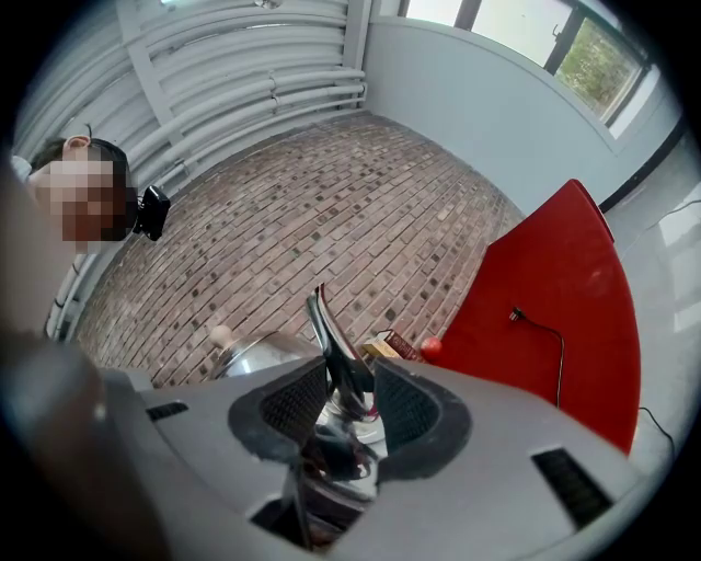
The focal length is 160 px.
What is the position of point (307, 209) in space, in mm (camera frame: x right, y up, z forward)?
(-212, 337, 776)

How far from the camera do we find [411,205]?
2.836 ft

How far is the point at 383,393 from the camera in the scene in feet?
0.31

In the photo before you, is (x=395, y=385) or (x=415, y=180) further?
(x=415, y=180)

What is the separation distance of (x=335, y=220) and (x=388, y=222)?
0.26 meters

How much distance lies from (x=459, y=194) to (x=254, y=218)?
1.31 meters

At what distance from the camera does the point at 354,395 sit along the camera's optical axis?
4.05 inches

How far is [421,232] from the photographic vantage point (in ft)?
2.62

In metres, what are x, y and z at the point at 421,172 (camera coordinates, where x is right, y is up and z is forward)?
(0.508, 0.747, 1.009)

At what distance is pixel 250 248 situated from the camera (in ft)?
2.21

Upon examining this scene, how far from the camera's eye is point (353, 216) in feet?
2.58

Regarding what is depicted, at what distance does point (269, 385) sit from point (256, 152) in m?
1.46

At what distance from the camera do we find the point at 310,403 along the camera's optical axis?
0.297 feet

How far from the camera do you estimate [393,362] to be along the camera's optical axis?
0.10 meters

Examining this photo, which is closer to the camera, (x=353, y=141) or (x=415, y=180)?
(x=415, y=180)

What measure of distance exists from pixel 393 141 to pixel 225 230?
1428mm

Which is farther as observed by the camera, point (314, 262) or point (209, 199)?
point (209, 199)
